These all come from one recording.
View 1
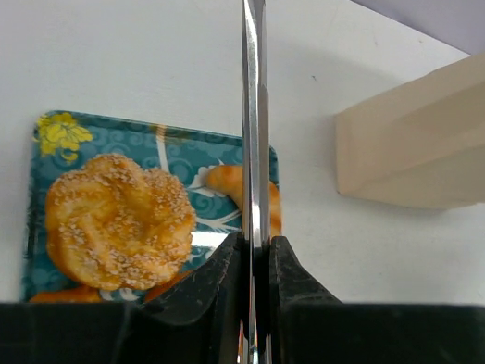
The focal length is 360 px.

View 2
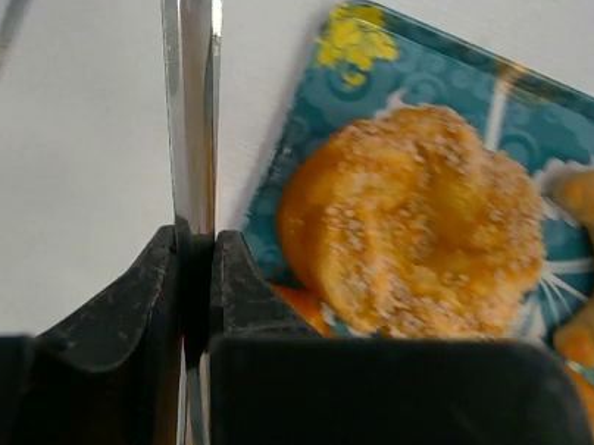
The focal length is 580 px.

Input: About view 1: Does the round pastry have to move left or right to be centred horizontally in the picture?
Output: right
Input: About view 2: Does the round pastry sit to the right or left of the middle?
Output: right
